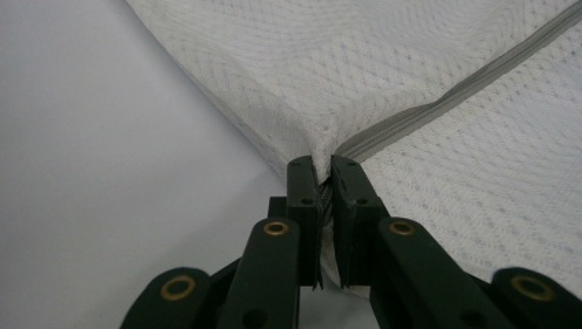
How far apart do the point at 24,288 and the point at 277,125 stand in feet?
0.35

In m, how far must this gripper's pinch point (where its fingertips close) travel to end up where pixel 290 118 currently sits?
0.03

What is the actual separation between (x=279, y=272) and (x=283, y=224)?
0.053 feet

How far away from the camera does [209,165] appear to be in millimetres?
131

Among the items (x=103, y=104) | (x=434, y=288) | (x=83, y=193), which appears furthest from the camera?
(x=103, y=104)

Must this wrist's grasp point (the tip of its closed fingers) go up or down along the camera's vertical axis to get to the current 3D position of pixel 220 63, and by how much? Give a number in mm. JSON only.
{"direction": "up", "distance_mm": 59}

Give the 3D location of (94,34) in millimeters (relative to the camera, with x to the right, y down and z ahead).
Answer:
(-112, -74, 168)

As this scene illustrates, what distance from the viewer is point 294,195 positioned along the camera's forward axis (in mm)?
82

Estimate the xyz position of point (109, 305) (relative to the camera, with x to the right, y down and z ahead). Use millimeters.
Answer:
(-60, 46, 97)

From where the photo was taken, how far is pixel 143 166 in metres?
0.13

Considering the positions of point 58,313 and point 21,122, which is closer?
point 58,313

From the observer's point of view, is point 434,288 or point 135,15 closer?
point 434,288

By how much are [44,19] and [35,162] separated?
10.7 cm

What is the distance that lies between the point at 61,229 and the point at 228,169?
0.216 ft

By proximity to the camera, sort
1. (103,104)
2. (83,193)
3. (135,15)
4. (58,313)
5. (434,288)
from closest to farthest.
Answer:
1. (434,288)
2. (58,313)
3. (83,193)
4. (103,104)
5. (135,15)

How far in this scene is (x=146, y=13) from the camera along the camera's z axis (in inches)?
6.92

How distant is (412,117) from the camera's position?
155mm

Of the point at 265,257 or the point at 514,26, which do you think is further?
the point at 514,26

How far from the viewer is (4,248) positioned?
107 mm

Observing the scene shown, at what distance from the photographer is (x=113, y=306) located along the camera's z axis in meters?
0.10

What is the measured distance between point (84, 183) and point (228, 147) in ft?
0.20

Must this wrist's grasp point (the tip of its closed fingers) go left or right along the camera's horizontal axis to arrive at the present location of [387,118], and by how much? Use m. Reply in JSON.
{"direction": "right", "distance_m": 0.036}

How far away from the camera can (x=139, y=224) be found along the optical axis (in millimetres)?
113

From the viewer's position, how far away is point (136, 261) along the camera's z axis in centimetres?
10.5

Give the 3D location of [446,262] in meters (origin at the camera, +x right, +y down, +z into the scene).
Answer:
(0.031, 0.020, 0.059)

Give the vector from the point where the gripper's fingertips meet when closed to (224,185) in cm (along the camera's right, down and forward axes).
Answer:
(-3.8, 0.1, 1.3)

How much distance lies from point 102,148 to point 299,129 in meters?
0.09
